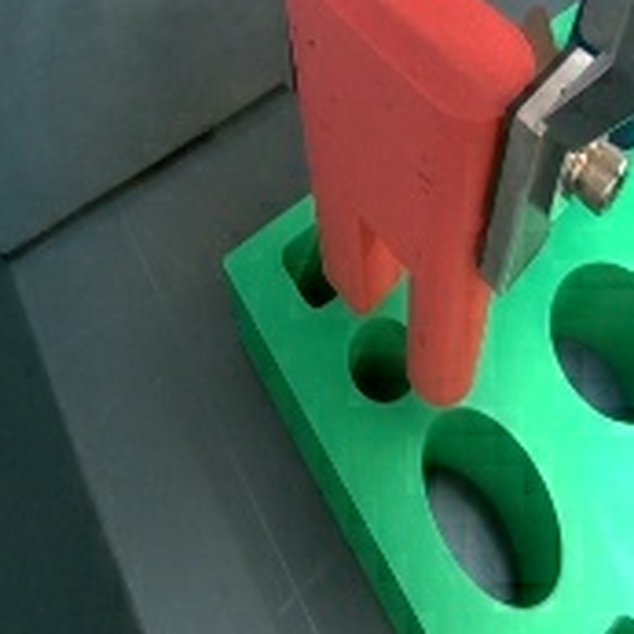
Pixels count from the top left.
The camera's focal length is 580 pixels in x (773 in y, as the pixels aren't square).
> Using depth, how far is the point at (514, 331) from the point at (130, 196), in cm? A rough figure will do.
20 cm
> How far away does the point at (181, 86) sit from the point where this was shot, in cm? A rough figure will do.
30 cm
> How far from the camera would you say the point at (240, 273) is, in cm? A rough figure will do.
23 cm
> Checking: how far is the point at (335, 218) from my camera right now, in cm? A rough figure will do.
18 cm
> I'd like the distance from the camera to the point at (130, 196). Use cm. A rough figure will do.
31 cm
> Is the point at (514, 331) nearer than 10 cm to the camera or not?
no
